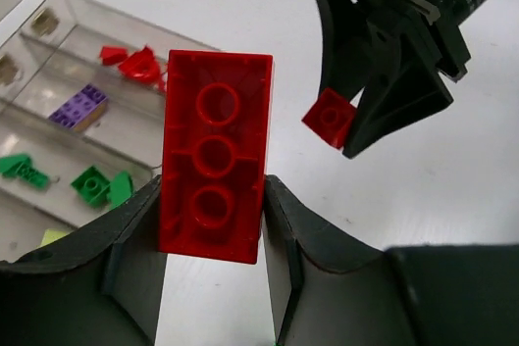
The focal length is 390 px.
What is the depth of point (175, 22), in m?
0.53
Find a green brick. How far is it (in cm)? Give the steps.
Location: (90, 184)
Endpoints: (81, 174), (106, 201)
Apparent size = √((106 − 81)² + (201 − 174)²) = 37 px
Physical size ≈ 3.9 cm
Distance from the camera = focal length × physical size / apparent size = 390 × 3.9 / 37 = 41.1 cm
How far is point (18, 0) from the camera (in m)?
0.52
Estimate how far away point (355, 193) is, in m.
0.43
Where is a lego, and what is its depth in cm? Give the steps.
Location: (219, 91)
Endpoints: (207, 257), (221, 53)
Apparent size = √((221 − 207)² + (257 − 53)²) = 204 px
Physical size ≈ 6.5 cm
Distance from the camera = focal length × physical size / apparent size = 390 × 6.5 / 204 = 12.4 cm
